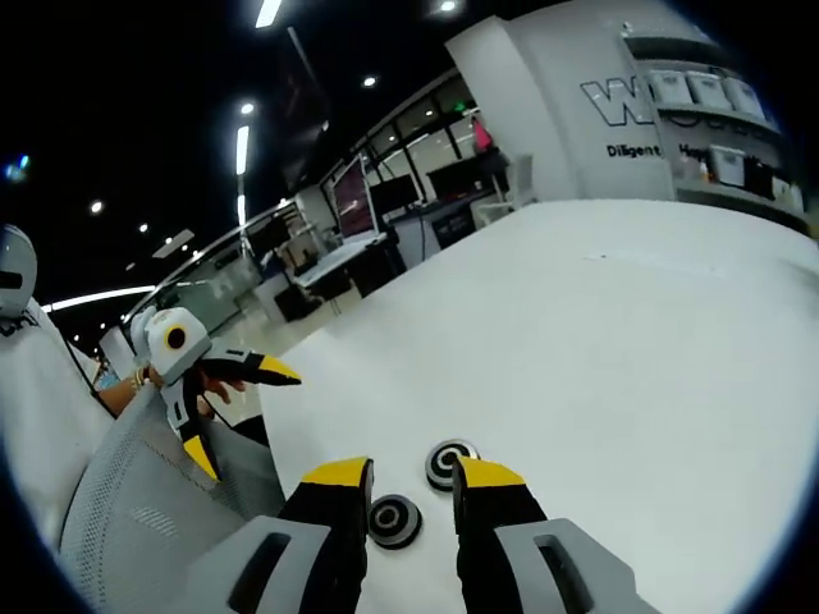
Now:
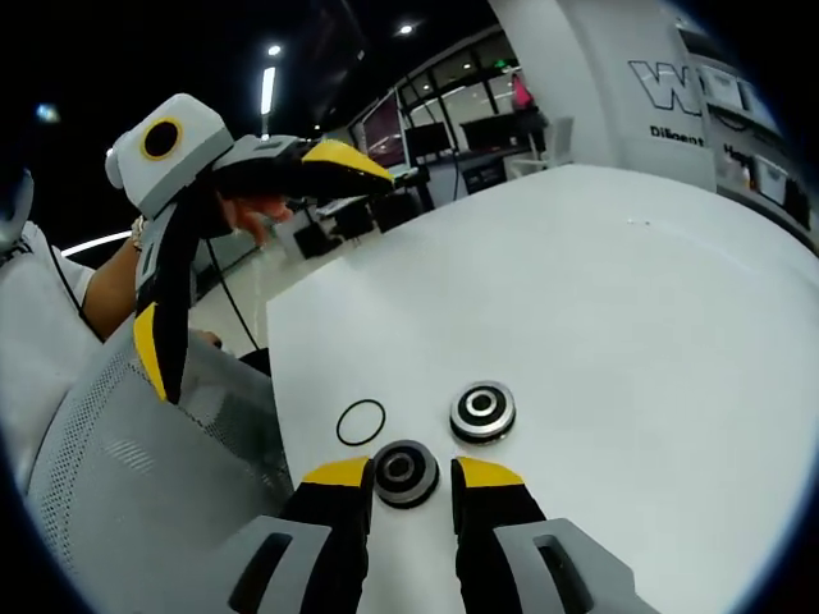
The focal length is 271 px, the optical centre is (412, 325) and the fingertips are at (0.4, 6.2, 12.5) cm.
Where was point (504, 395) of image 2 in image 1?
[469, 452]
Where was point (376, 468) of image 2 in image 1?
[369, 518]
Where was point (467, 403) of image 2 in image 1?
[438, 460]
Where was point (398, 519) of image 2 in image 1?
[388, 558]
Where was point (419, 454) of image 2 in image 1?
[402, 505]
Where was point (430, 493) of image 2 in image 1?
[414, 536]
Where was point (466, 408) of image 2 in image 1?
[437, 464]
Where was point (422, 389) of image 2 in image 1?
[403, 449]
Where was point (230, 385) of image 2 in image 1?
[228, 453]
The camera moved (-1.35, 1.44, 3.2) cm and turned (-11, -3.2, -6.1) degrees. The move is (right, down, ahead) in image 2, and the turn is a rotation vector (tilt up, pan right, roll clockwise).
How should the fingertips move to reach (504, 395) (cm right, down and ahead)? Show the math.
Same point in image 1: (469, 452)
Lens distortion: small
With the camera's turn undone = (469, 452) rotated by (11, 3.2, 6.1) degrees = (470, 400)
Disparity in x = 470 - 504 = -34 px
Pixels from centre = 470 - 412 = 58 px
Depth = (focal length * move right - pixels from centre * move ahead) / disparity = (271 * (-1.35) - 58 * 3.2) / (-34) = (-365.85 - 185.6) / (-34) = -551.45 / (-34) = 16.2 cm
Right of the camera: about 5.9 cm
Down from the camera: about 4.5 cm
From the fingertips = (right, down, depth) - fingertips = (5.9, 4.5, 16.2) - (0.4, 6.2, 12.5) = (5.5, -1.7, 3.7) cm
Between the fingers? no
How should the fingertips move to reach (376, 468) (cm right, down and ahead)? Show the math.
Same point in image 1: (369, 518)
Lens distortion: too large to triangulate
Estimated depth: about 14.6 cm
Right of the camera: about -2.2 cm
Down from the camera: about 8.6 cm
From the fingertips = (right, down, depth) - fingertips = (-2.2, 8.6, 14.6) - (0.4, 6.2, 12.5) = (-2.6, 2.4, 2.1) cm
Between the fingers? no
